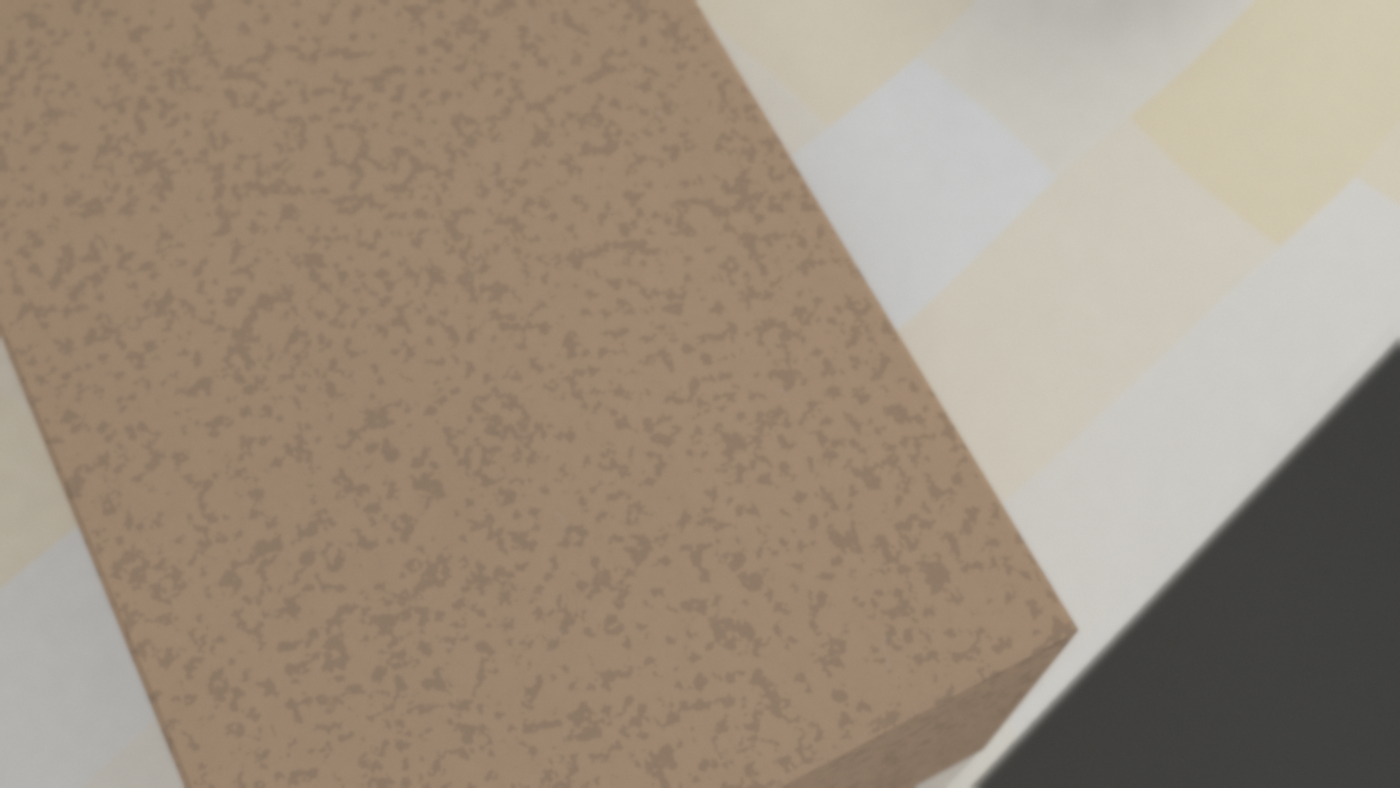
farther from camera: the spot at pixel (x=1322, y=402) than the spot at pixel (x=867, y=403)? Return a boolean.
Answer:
True
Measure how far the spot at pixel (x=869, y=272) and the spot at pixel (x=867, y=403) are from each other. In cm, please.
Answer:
8.0
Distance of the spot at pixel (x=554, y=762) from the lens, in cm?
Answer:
17.3
